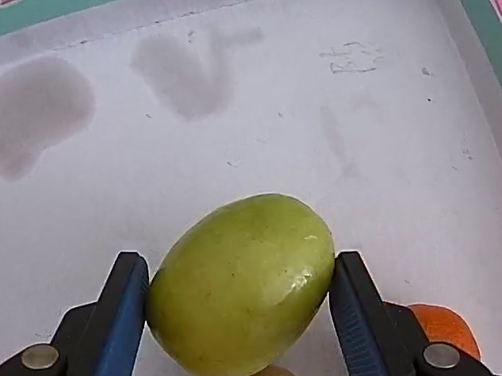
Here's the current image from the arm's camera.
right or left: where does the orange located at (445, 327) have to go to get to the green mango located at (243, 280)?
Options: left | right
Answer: left
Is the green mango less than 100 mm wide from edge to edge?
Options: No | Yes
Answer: Yes
